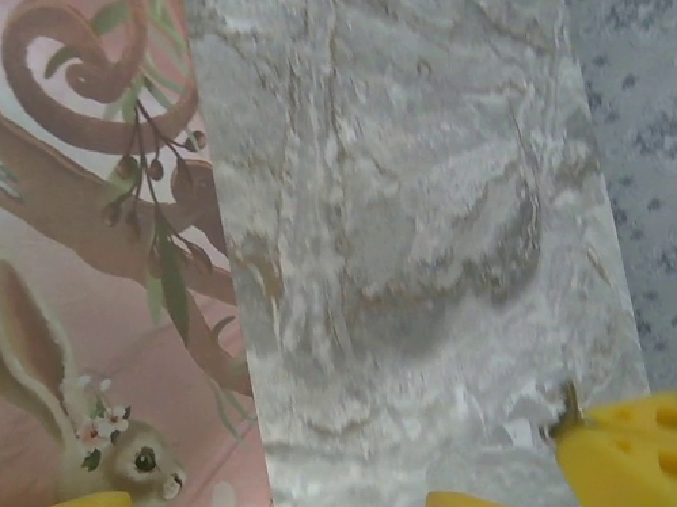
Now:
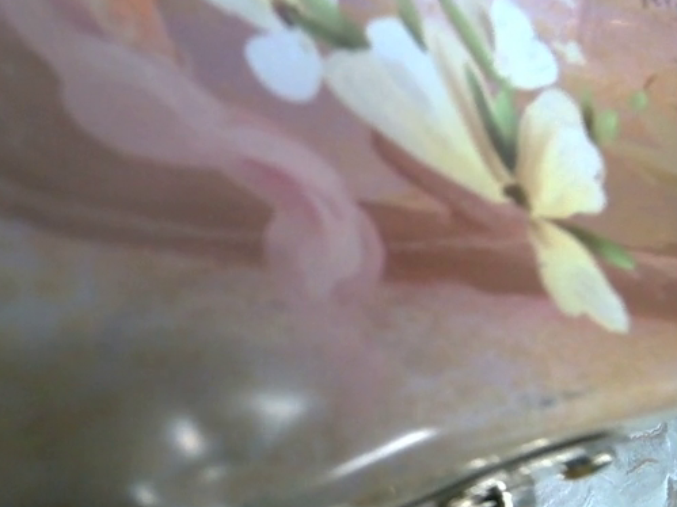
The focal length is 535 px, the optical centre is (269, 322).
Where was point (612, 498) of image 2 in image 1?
out of view
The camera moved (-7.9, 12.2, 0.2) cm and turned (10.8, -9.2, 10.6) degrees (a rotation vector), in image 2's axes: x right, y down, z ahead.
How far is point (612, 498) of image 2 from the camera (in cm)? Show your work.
In image 1: out of view, so can't triangulate
Depth by eye ≈ 15.7 cm
